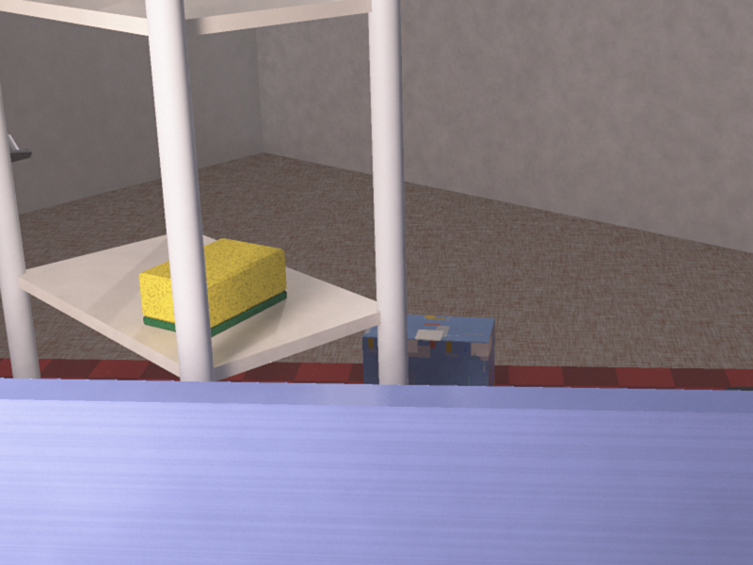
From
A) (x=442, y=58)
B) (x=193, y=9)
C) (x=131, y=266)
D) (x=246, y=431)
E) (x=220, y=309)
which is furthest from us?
(x=442, y=58)

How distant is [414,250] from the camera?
380.4cm

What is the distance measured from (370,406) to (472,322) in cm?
75.4

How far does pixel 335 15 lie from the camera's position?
2.417 ft

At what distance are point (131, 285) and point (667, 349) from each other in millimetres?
2294

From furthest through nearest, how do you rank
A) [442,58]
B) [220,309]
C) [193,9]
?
[442,58] → [220,309] → [193,9]

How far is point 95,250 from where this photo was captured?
3.899 m

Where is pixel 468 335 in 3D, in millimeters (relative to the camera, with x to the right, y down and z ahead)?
(92, 53, 1167)

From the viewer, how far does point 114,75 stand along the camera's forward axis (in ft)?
14.799

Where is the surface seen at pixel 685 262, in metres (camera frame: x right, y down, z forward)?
(0.958, -0.063, 3.616)

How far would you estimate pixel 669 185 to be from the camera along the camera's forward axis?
12.530ft

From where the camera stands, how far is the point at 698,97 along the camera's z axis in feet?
12.021

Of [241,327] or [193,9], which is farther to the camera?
[241,327]

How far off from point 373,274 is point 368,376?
7.894 ft

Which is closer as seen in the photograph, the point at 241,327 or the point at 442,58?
the point at 241,327

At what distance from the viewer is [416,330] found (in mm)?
1182

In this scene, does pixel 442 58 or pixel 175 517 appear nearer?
pixel 175 517

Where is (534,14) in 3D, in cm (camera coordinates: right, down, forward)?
(54.1, -91.8, 400.0)

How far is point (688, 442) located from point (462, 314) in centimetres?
281.4

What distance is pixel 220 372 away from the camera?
74.5cm

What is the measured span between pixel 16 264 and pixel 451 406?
1.850 feet

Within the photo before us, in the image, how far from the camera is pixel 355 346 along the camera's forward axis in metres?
3.061

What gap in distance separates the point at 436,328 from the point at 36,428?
2.442ft
